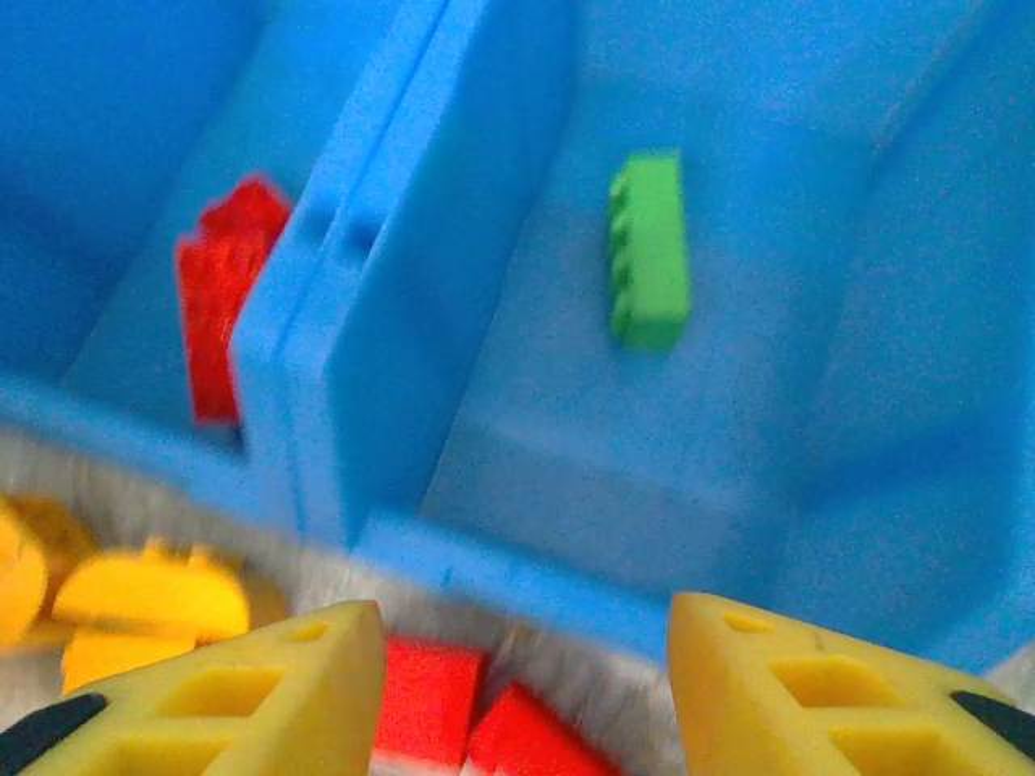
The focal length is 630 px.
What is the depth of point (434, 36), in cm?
15.0
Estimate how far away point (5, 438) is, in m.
0.245
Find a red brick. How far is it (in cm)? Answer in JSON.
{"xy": [219, 309], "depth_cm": 21.6}
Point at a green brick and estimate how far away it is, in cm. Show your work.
Pixel: (650, 249)
Edge pixels: (643, 154), (652, 351)
Span in the image = sqrt((652 - 643)**2 + (351 - 154)**2) = 197 px
Physical span ~ 7.1 cm
Depth = focal length * physical span / span in the image = 630 * 7.1 / 197 = 22.7 cm
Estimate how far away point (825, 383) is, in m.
0.230
